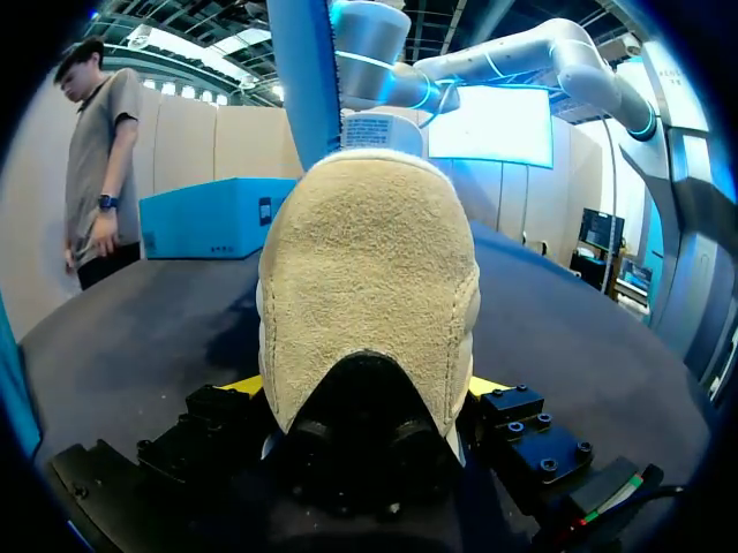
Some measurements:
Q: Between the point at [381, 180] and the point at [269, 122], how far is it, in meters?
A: Approx. 2.884 m.
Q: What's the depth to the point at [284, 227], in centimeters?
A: Approx. 6.8 cm.
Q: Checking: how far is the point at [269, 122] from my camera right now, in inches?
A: Approx. 82.9 in.
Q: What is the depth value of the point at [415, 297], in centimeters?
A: Approx. 6.9 cm.
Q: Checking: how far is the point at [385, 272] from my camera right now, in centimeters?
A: Approx. 6.8 cm.
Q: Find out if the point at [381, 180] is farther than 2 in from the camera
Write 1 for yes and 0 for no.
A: 1
